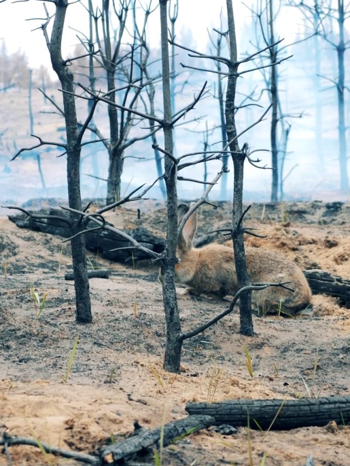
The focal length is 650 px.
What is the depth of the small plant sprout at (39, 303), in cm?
635.7
